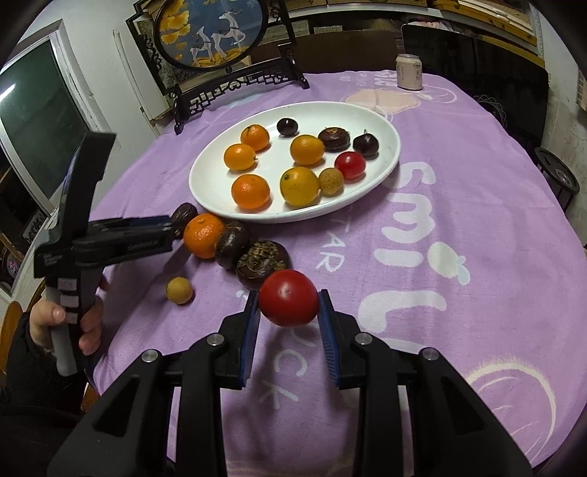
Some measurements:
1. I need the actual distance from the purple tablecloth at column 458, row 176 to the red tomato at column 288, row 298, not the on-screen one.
0.234m
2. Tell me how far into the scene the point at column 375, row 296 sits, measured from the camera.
0.151m
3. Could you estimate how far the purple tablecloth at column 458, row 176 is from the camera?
0.196m
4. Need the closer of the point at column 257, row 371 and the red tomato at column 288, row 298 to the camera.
the red tomato at column 288, row 298
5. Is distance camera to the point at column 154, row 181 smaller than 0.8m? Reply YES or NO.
YES
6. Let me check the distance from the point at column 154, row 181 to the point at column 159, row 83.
0.373m
